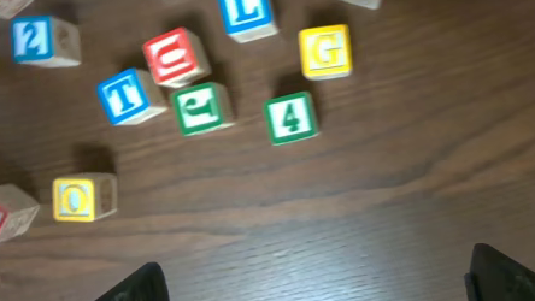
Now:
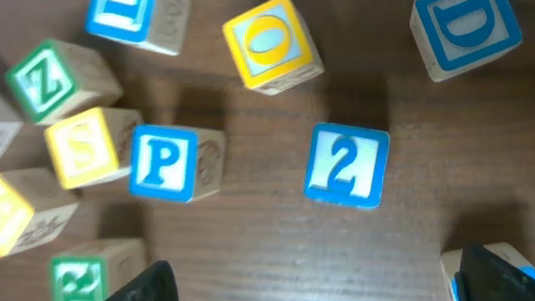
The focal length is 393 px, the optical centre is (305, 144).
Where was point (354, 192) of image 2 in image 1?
[39, 52]
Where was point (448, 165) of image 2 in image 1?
[114, 37]
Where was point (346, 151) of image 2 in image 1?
[30, 31]
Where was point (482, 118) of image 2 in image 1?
[126, 6]
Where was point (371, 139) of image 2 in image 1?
[41, 21]
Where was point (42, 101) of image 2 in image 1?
out of view
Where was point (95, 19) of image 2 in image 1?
out of view
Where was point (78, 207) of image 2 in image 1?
out of view
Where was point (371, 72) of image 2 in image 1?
out of view
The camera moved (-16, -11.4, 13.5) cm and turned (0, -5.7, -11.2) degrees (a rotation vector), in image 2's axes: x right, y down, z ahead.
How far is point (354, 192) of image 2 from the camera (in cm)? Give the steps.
Match in image 1: (39, 52)
Lens distortion: small
With the camera's turn undone = (39, 52) rotated by (0, 5.7, 11.2) degrees = (113, 14)
Disparity in x = 113 - 354 = -241 px
Pixels from centre = 113 - 305 = -192 px
Depth = (focal length * move right - pixels from centre * move ahead) / disparity = (393 * (-16) - (-192) * 13.5) / (-241) = (-6288 - (-2592)) / (-241) = -3696 / (-241) = 15.3 cm
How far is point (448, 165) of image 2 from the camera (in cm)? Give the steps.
Match in image 1: (114, 37)
Lens distortion: small
With the camera's turn undone = (114, 37) rotated by (0, 5.7, 11.2) degrees = (183, 11)
Disparity in x = 183 - 448 = -265 px
Pixels from centre = 183 - 305 = -122 px
Depth = (focal length * move right - pixels from centre * move ahead) / disparity = (393 * (-16) - (-122) * 13.5) / (-265) = (-6288 - (-1647)) / (-265) = -4641 / (-265) = 17.5 cm
